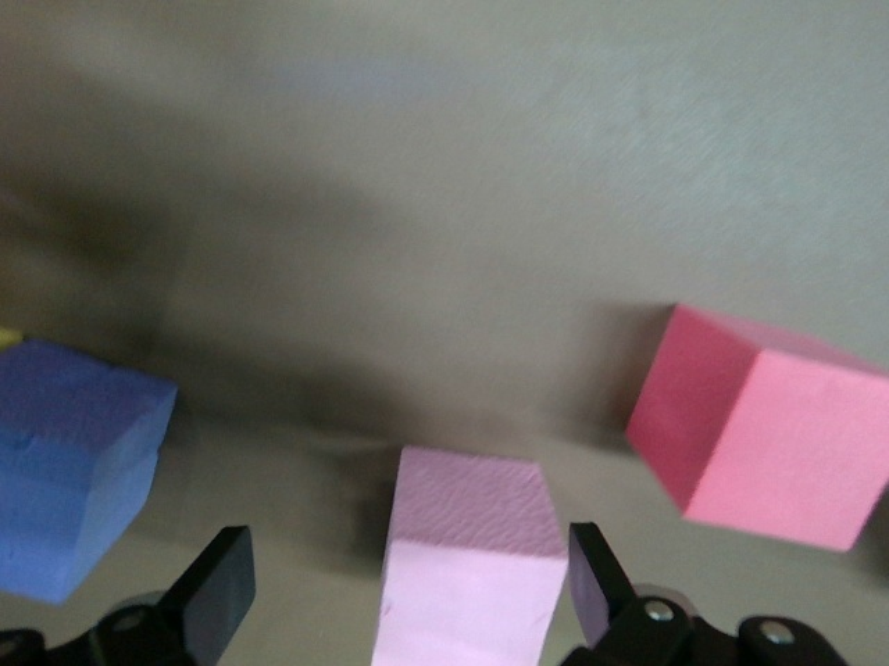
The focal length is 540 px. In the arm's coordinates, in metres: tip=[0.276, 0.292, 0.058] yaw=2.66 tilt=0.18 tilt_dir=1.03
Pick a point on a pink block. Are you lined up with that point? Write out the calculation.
Pink block: at (472, 569)
Going straight down, the gripper lands at: (422, 433)
Gap right in the picture ~ 0.019 m
Gap up in the picture ~ -0.016 m
Picture right, in the arm's axes = (cos(yaw), sin(yaw)) = (cos(2.66), sin(2.66)) = (-0.886, 0.463)
Picture up, in the arm's axes = (-sin(yaw), cos(yaw)) = (-0.463, -0.886)
Move = gap right * picture right + gap up * picture up = 0.019 * (-0.886, 0.463) + (-0.016) * (-0.463, -0.886) = (-0.009, 0.023) m
New position = tip + move = (0.276, 0.292) + (-0.009, 0.023) = (0.267, 0.315) m
Length of the move = sqrt((-0.009)**2 + 0.023**2) = 0.025 m
Lined up (within 0.02 m)? 0.025 >= 0.02, so no
